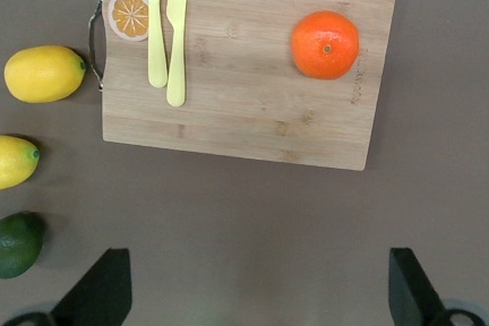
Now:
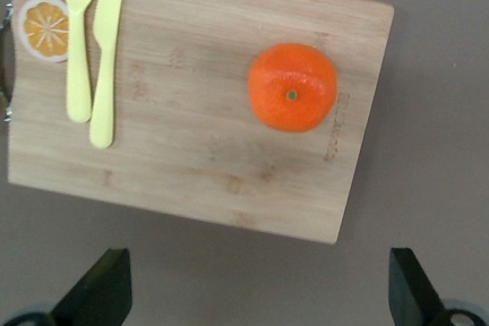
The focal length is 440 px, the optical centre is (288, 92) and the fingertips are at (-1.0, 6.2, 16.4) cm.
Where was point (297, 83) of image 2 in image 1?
[331, 39]
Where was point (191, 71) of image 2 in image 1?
[244, 40]
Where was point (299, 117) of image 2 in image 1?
[333, 65]
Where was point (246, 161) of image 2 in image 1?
[290, 108]
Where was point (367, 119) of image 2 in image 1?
[382, 68]
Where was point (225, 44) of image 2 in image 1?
[269, 17]
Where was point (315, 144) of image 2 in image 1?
[343, 90]
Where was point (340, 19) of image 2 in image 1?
out of view
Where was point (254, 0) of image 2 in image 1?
out of view
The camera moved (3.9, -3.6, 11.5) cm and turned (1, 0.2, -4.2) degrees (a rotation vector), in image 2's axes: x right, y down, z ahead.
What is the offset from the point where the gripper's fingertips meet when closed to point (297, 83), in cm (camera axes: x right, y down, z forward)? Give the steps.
Same point in image 1: (331, 39)
Lens distortion: small
Without the rotation = (331, 39) rotated by (-1, -0.2, 4.2) degrees = (333, 50)
Disparity in x = 333 - 297 = 36 px
Pixels from centre = 333 - 288 = 45 px
Depth = (focal length * move right - pixels from centre * move ahead) / disparity = (440 * 3.9 - 45 * 11.5) / 36 = (1716 - 517.5) / 36 = 1198.5 / 36 = 33.3 cm
Right of the camera = (x - centre x) * depth / focal length = (297 - 288) * 33.3 / 440 = 0.7 cm
Down from the camera = (y - centre y) * depth / focal length = (83 - 92) * 33.3 / 440 = -0.7 cm
From the fingertips = (right, down, depth) - fingertips = (0.7, -0.7, 33.3) - (-1.0, 6.2, 16.4) = (1.7, -6.9, 16.9) cm
Between the fingers? no
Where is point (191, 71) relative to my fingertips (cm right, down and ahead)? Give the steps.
Same point in image 1: (244, 40)
Lens distortion: small
Without the rotation = (244, 40) rotated by (-1, -0.2, 4.2) degrees = (246, 45)
Disparity in x = 246 - 191 = 55 px
Pixels from centre = 246 - 288 = -42 px
Depth = (focal length * move right - pixels from centre * move ahead) / disparity = (440 * 3.9 - (-42) * 11.5) / 55 = (1716 - (-483)) / 55 = 2199 / 55 = 40.0 cm
Right of the camera = (x - centre x) * depth / focal length = (191 - 288) * 40.0 / 440 = -8.8 cm
Down from the camera = (y - centre y) * depth / focal length = (71 - 92) * 40.0 / 440 = -1.9 cm
From the fingertips = (right, down, depth) - fingertips = (-8.8, -1.9, 40.0) - (-1.0, 6.2, 16.4) = (-7.8, -8.1, 23.6) cm
Between the fingers? no
